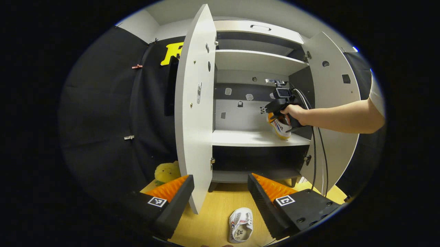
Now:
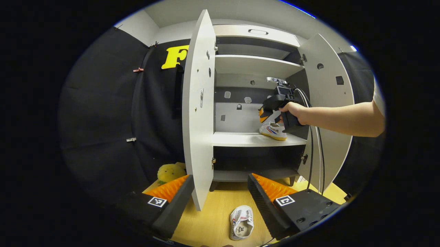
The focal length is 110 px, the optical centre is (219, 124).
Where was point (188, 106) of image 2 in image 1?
[182, 101]
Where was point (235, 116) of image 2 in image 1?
[236, 114]
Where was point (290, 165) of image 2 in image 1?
[293, 166]
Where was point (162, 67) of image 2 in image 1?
[161, 63]
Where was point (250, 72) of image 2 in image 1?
[252, 68]
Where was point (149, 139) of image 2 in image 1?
[148, 137]
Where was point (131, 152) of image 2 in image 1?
[129, 150]
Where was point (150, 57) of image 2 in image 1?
[149, 54]
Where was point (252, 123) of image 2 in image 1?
[253, 122]
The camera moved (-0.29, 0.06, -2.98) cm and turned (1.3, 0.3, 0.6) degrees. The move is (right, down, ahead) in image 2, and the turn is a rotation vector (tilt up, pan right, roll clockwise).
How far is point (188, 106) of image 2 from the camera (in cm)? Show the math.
Same point in image 1: (182, 101)
Lens distortion: too large to triangulate
Estimated depth ≈ 18.9 cm
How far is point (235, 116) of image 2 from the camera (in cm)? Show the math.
Same point in image 1: (236, 114)
Lens distortion: small
With the camera's turn undone = (236, 114) rotated by (-1.3, -0.3, -0.6) degrees = (235, 116)
Parallax in x = 235 - 235 = 0 px, too small to triangulate
Estimated depth ≈ 72.7 cm
